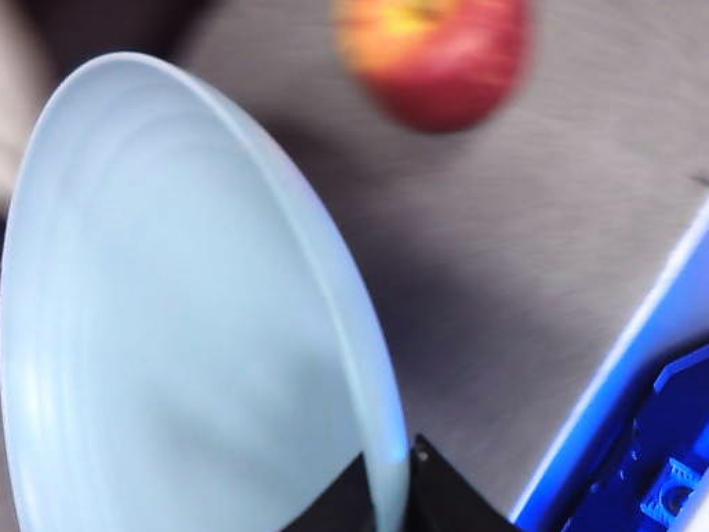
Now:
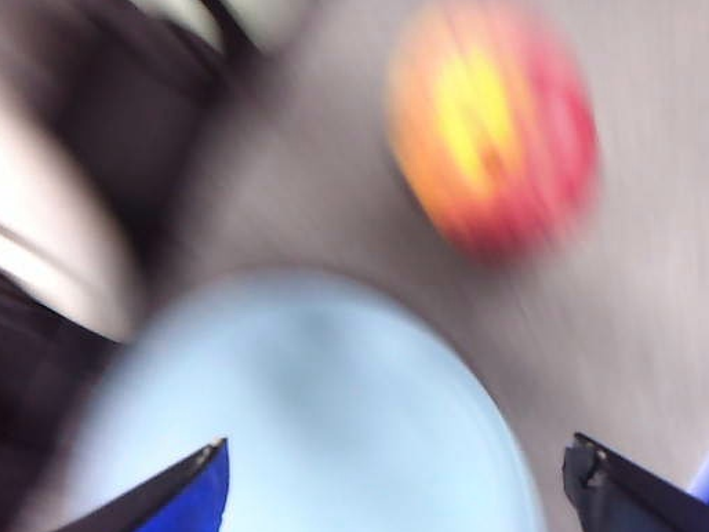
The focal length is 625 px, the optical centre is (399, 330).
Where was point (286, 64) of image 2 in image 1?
out of view
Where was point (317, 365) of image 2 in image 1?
hidden
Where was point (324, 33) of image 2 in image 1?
out of view
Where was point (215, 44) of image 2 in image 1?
out of view
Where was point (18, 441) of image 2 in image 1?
out of view
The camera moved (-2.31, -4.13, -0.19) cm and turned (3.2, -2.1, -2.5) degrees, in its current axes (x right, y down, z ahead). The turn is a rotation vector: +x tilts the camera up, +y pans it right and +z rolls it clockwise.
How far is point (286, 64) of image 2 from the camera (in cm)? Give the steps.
Match in image 1: out of view, so can't triangulate
Depth ≈ 32.2 cm
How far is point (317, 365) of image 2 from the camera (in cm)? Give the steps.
Match in image 1: hidden, so can't triangulate
Depth ≈ 28.8 cm
